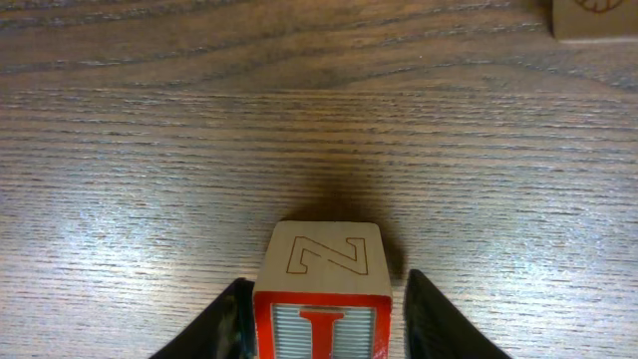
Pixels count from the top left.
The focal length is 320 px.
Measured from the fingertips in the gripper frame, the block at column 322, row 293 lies 0.2 cm to the right, 2.0 cm up and 1.9 cm back.
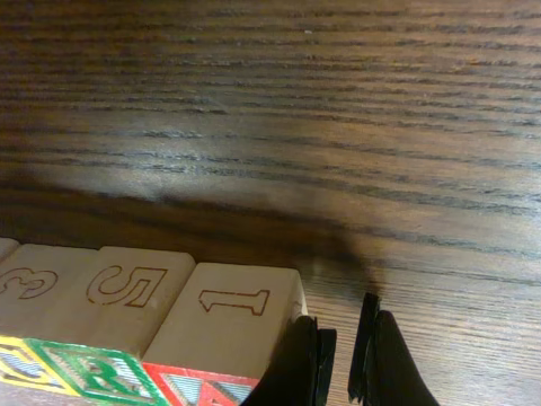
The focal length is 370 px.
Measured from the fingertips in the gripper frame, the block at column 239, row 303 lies 2.0 cm to the left, 1.1 cm up and 0.1 cm back.
